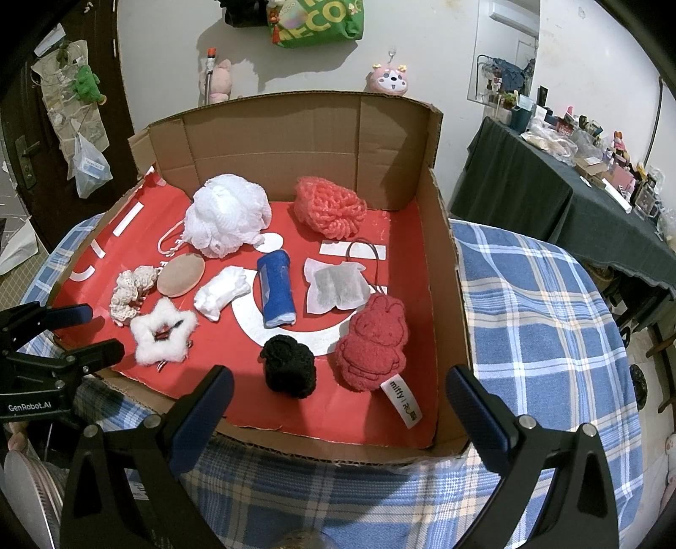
Is the point at [297, 208] nearer to the point the photo was taken from than the point at [385, 512]? Return JSON.
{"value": false}
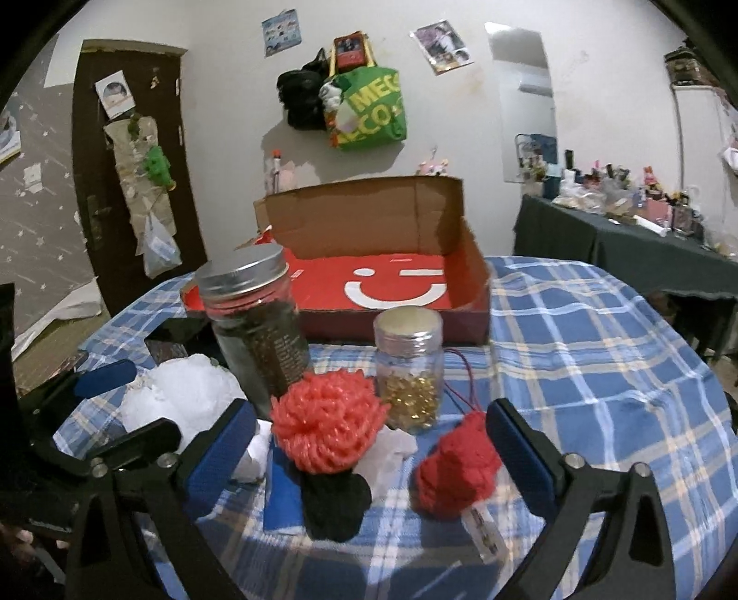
Is the point at [450, 393] nearer to the point the photo was taken from than the point at [559, 332]? Return JSON.
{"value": true}
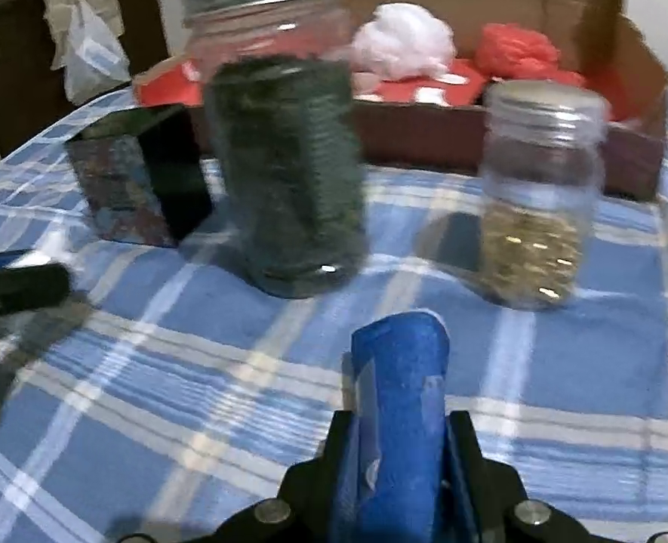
Is the point at [38, 174] nearer to the point the photo was taken from than the point at [648, 229]? Return JSON.
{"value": false}
